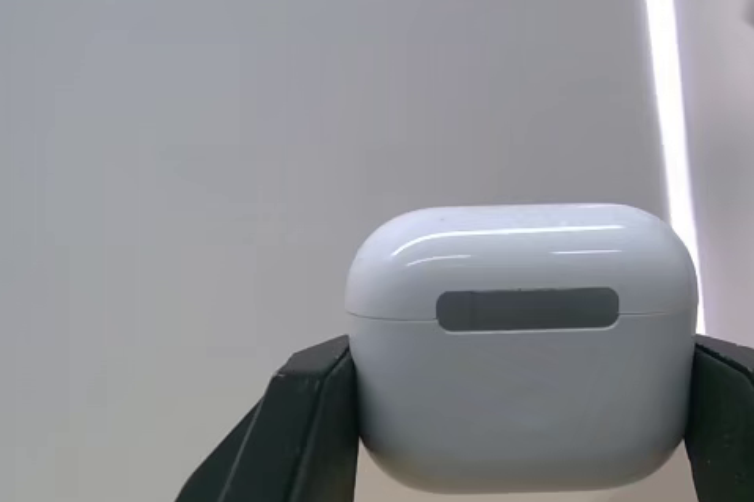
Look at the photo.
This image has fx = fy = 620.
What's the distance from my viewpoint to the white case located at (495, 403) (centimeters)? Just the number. 8.6
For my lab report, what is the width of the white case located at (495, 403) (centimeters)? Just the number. 4.7
